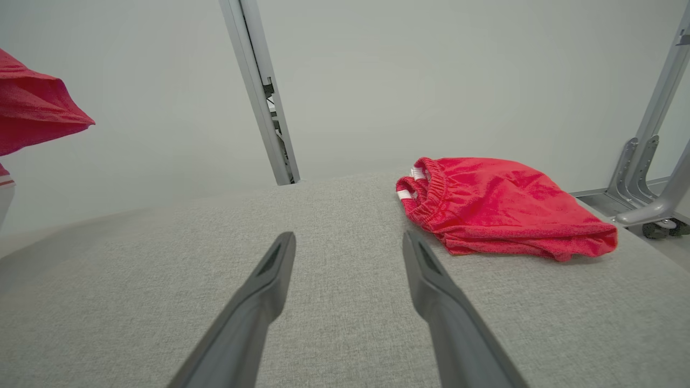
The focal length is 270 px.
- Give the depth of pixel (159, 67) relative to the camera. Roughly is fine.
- About 57 cm.
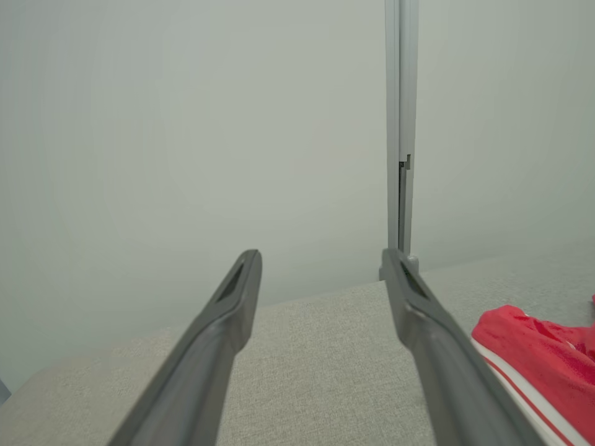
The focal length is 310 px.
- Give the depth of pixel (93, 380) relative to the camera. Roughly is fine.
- About 37 cm.
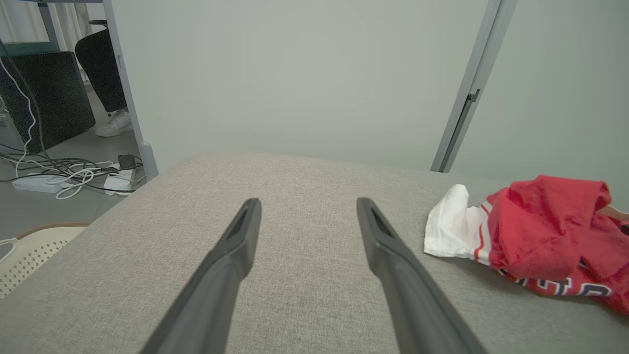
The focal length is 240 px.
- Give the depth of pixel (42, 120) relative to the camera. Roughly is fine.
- About 118 cm.
